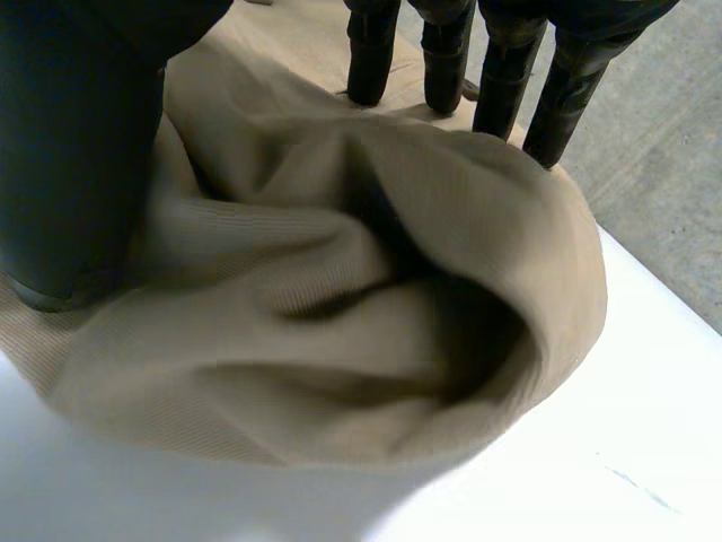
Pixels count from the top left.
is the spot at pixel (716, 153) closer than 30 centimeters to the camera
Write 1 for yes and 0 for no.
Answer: 0
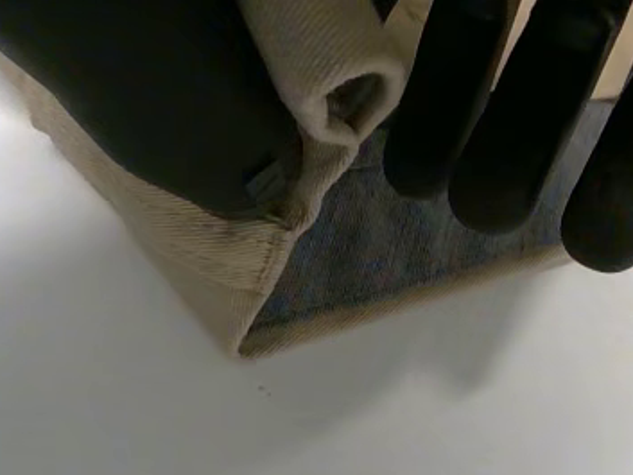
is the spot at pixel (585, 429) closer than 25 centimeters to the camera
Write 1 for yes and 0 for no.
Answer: 1
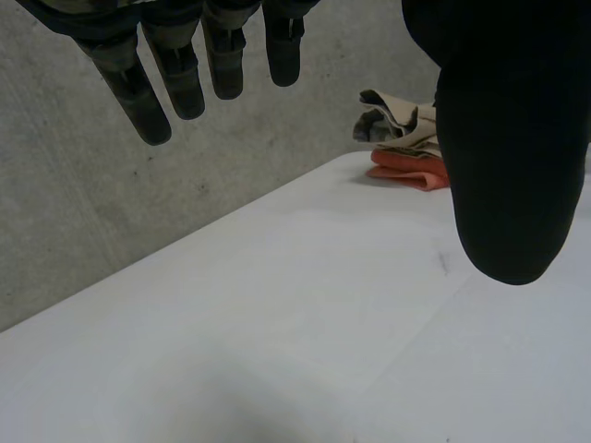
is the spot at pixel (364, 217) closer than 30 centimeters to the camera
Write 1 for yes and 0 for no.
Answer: 0
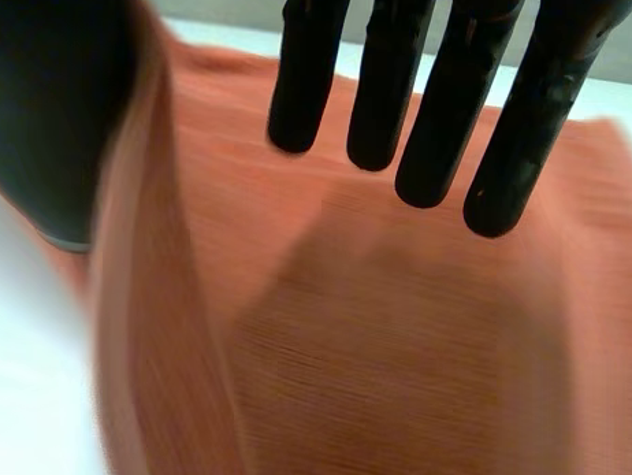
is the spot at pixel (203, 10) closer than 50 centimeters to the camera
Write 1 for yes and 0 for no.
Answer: 0
